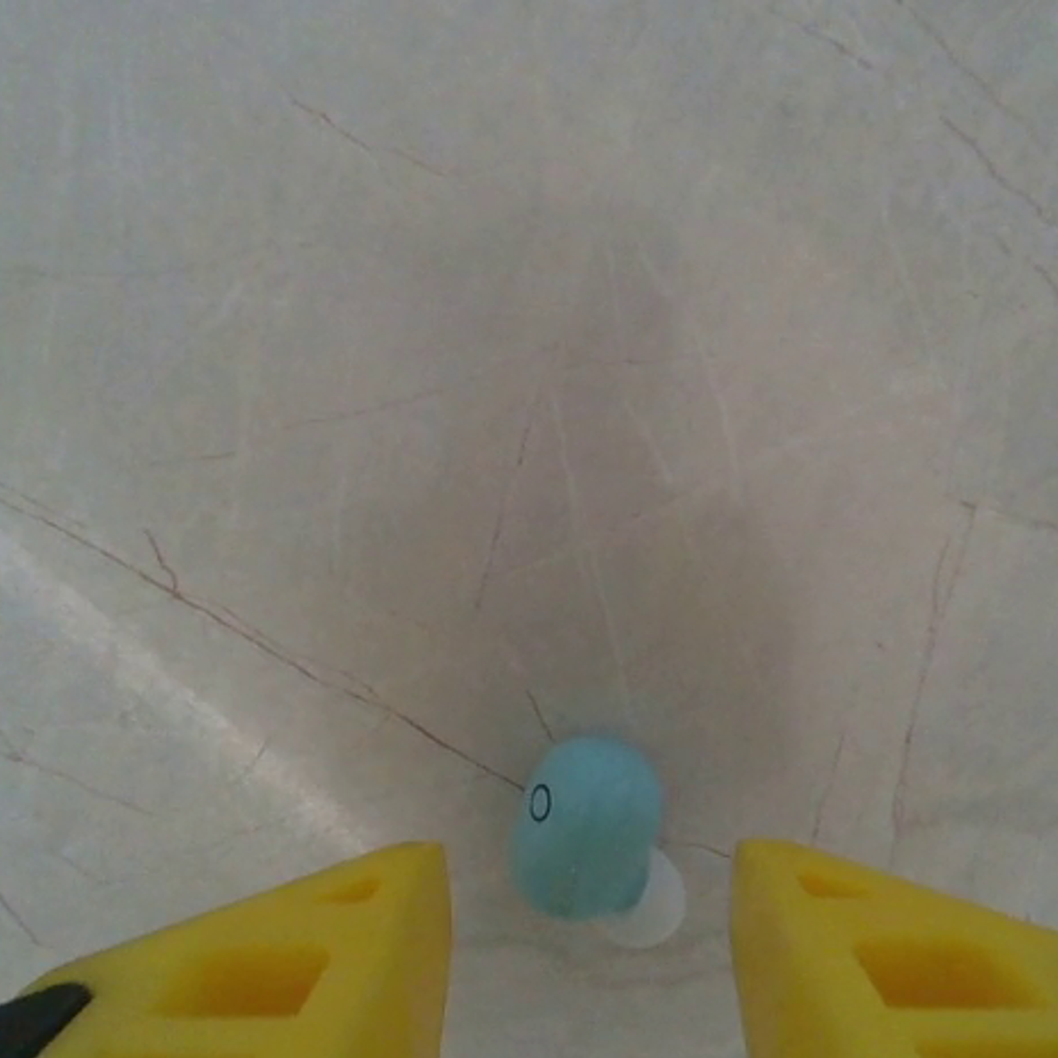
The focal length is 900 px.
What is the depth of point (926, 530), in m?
0.104
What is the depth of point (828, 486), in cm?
10.2
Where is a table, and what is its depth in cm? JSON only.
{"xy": [543, 343], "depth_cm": 9.7}
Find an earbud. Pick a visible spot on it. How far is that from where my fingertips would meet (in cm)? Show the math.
Where the fingertips would meet: at (589, 888), depth ≈ 9.3 cm
Earbud: at (587, 822), depth ≈ 10.1 cm
Forward = object depth - fingertip depth = 10.1 - 9.3 = 0.8 cm
Right of the fingertips ≈ 0.0 cm
Down from the fingertips ≈ -0.4 cm
Distance = √(forward² + right² + down²) = √(0.8² + 0.0² + (-0.4)²) = 0.9 cm
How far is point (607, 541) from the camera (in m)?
0.103
